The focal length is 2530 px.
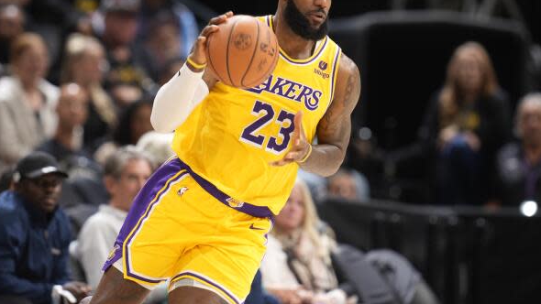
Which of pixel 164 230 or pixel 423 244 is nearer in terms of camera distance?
pixel 164 230

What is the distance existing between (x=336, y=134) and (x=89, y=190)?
615cm

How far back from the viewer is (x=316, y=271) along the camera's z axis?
54.2 feet

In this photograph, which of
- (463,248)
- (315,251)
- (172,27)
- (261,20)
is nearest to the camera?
(261,20)

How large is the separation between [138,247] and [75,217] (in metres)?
5.06

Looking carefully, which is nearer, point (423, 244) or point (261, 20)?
point (261, 20)

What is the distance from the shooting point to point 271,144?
1103 centimetres

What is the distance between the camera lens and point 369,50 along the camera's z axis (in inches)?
993

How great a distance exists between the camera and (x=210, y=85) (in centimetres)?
1115

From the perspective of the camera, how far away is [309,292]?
52.3 feet

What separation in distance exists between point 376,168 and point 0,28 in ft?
13.0

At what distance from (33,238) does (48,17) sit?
34.8 ft

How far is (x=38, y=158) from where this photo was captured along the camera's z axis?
13994mm

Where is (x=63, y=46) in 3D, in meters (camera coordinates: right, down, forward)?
(-1.91, -0.98, 23.28)

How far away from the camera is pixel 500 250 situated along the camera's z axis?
65.4ft

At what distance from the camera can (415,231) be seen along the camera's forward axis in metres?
19.9

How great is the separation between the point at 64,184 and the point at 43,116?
282 cm

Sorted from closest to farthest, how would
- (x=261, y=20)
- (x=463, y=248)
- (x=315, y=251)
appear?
(x=261, y=20) < (x=315, y=251) < (x=463, y=248)

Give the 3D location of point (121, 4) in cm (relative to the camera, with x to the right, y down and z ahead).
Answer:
(-140, -139, 2365)

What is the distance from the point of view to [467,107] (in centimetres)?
2198

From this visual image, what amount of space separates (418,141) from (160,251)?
1438 cm

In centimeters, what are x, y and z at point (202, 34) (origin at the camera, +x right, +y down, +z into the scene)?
(-29, -50, 1067)
